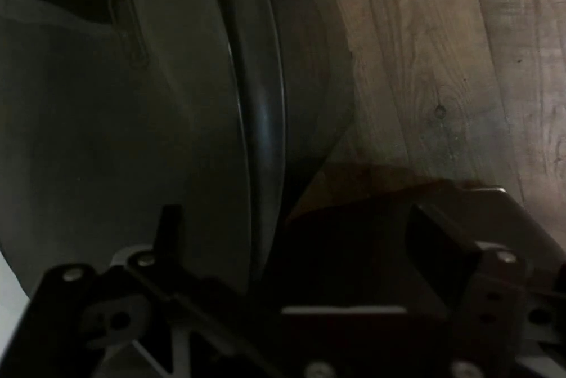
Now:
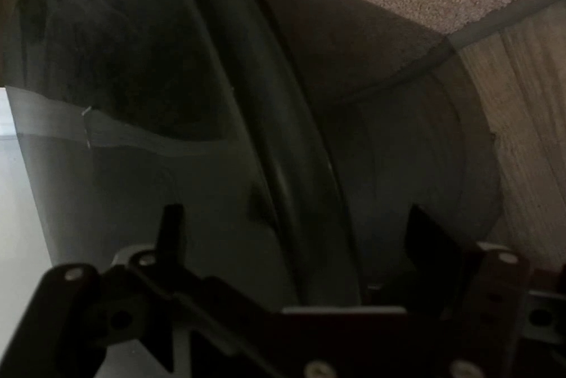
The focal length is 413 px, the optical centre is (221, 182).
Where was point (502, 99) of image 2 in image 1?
[359, 23]
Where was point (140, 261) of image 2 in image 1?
on the gripper
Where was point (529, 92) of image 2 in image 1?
[378, 18]
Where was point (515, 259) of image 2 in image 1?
on the gripper
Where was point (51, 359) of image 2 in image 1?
on the gripper
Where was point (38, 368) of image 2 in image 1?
on the gripper
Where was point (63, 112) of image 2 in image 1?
out of view
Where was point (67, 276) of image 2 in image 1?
on the gripper
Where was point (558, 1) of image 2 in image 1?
out of view
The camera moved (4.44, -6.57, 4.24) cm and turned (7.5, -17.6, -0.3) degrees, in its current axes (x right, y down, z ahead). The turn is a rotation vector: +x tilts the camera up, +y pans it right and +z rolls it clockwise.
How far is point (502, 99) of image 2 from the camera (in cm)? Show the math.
Same point in image 1: (359, 23)
Lens distortion: small
With the camera's turn undone = (359, 23) rotated by (-7.5, 17.6, 0.3) degrees = (512, 63)
Shift in y = 63 - 99 = -36 px
Pixels from centre = 63 - 182 = -119 px
Depth = (focal length * move down - pixels from centre * move ahead) / shift = (413 * (-6.57) - (-119) * 4.24) / (-36) = (-2713.41 - (-504.56)) / (-36) = -2208.85 / (-36) = 61.4 cm
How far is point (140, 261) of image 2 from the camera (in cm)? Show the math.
Same point in image 1: it moves with the camera, so can't triangulate
Estimated depth: about 11.3 cm
